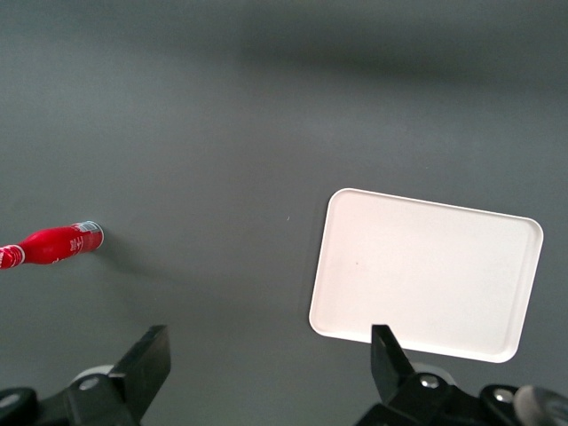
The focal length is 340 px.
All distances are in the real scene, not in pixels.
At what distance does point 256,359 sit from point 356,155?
403 millimetres

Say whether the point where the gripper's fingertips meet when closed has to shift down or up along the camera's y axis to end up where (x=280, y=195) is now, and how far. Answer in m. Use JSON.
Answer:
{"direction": "up", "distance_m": 0.084}

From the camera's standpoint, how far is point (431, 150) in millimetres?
580

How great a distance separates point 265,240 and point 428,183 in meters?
0.30

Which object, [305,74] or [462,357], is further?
[462,357]

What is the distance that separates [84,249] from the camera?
547mm

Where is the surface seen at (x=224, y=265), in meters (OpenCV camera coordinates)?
(-0.112, 0.092, 0.601)

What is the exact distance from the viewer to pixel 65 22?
563 mm

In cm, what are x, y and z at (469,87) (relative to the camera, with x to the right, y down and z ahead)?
(30.6, -21.3, 57.1)

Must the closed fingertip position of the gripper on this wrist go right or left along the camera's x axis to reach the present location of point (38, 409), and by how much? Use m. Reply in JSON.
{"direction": "left", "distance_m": 0.061}

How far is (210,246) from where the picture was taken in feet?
1.96

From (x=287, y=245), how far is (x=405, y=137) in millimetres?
272

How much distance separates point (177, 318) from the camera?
609 millimetres

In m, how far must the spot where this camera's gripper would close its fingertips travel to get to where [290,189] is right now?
0.44

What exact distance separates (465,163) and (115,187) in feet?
1.98

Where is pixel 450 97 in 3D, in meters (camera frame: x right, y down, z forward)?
(0.274, -0.196, 0.572)

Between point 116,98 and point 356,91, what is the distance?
40.5 centimetres

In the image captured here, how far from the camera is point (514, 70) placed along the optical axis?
0.57m

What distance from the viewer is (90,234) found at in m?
0.56

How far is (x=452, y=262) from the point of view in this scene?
596mm

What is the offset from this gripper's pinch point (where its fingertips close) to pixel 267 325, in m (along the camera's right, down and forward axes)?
(-0.027, 0.146, 0.454)

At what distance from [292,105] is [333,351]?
0.44 meters

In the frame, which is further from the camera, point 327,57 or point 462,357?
point 462,357

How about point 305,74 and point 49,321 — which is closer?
point 305,74

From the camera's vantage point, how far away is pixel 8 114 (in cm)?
57.7
